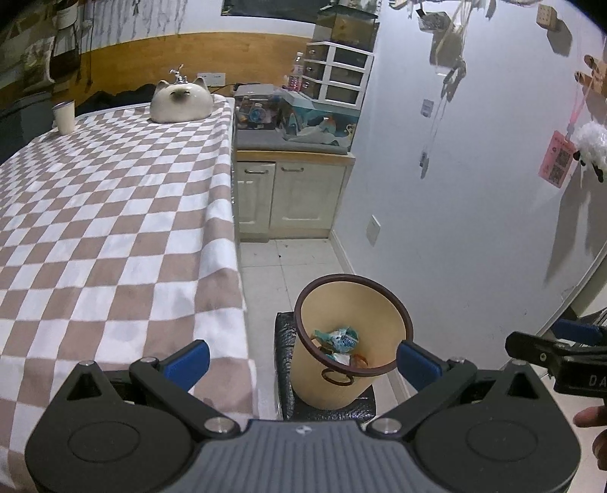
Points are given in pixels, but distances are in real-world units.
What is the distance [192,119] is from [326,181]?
0.824 m

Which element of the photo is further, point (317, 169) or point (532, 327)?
point (317, 169)

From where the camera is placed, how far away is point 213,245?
25.2 centimetres

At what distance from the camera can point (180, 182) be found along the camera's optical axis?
359 millimetres

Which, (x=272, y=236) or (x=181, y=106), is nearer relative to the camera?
(x=181, y=106)

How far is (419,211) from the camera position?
845mm

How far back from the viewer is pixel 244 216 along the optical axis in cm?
136.0

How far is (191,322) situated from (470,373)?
18.3 cm

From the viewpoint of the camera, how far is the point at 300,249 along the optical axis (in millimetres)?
1502

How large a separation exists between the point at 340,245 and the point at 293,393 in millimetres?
937

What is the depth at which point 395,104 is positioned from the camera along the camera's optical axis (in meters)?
0.883

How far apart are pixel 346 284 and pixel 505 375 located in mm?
574

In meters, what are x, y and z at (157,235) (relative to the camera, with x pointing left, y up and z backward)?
(0.154, 0.043, -0.269)

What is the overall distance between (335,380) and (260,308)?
0.707m

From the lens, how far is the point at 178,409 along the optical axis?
64 mm

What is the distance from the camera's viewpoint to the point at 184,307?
207 millimetres

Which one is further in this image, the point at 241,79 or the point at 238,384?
the point at 241,79

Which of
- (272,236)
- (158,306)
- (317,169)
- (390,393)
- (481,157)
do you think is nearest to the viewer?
(158,306)

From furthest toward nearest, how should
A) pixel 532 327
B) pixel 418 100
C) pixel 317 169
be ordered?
pixel 317 169 > pixel 418 100 > pixel 532 327

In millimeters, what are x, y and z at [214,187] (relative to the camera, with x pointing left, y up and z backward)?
(114, 115, -340)

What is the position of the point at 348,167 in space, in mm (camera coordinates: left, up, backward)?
(-217, 531, -1291)

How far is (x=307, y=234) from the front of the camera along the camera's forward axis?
155.0 centimetres

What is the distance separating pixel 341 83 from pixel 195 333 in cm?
124.1
